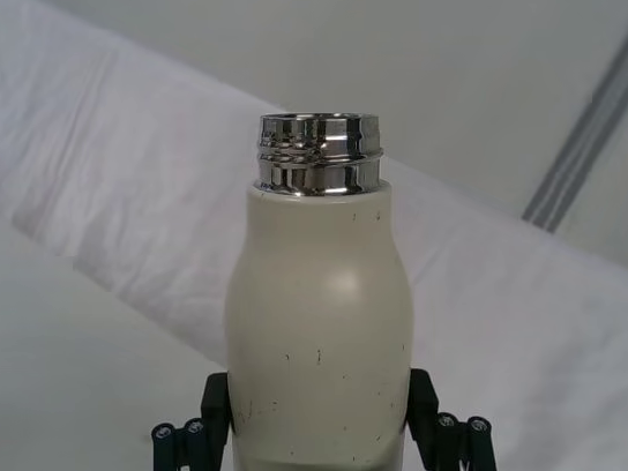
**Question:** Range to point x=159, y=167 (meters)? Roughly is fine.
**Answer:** ~0.63 m.

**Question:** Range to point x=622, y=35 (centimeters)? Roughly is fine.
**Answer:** ~66 cm.

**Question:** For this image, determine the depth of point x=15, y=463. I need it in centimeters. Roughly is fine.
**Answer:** ~31 cm.

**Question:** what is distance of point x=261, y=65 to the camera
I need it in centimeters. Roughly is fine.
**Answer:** ~82 cm.

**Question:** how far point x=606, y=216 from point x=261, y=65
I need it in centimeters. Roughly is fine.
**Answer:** ~61 cm.

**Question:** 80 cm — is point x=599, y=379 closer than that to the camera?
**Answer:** Yep.

